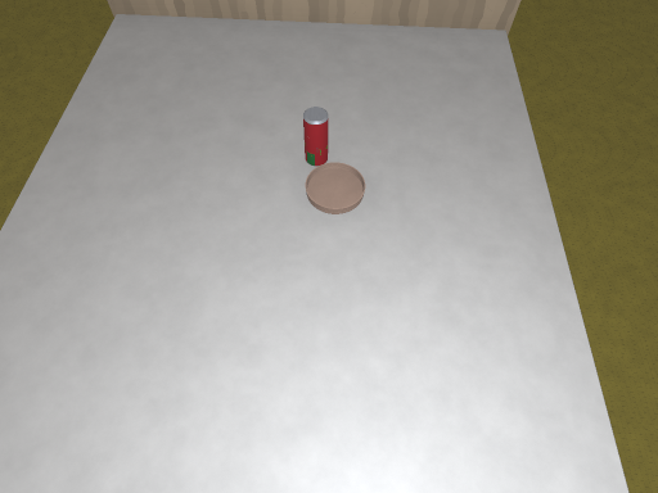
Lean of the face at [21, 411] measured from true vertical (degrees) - 90 degrees
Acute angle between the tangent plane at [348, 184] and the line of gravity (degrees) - 90 degrees
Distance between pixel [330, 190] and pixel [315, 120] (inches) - 6 in
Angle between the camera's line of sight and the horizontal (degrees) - 58 degrees
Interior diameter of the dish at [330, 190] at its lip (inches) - 5 in
